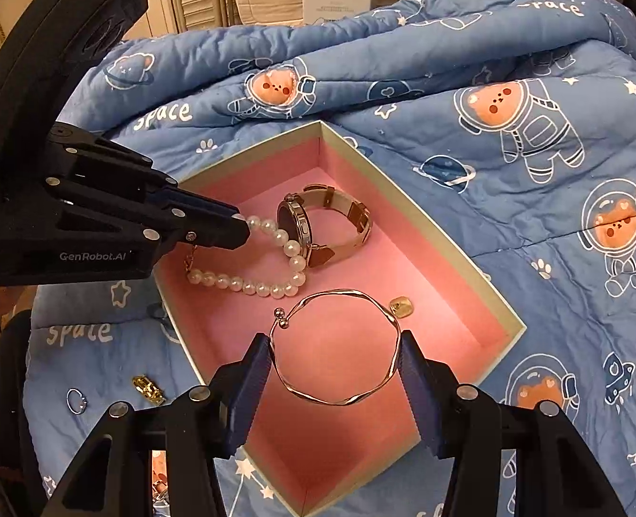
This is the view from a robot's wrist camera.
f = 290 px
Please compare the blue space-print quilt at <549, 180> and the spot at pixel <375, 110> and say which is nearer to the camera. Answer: the blue space-print quilt at <549, 180>
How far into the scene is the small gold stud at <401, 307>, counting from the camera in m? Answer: 0.181 m
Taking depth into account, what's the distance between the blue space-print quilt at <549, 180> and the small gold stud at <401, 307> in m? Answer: 0.160 m
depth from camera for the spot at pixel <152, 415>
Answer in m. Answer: 0.070 m
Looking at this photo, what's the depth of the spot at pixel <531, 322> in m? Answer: 0.169 m
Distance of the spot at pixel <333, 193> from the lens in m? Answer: 0.204 m
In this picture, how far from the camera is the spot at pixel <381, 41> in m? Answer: 0.197 m
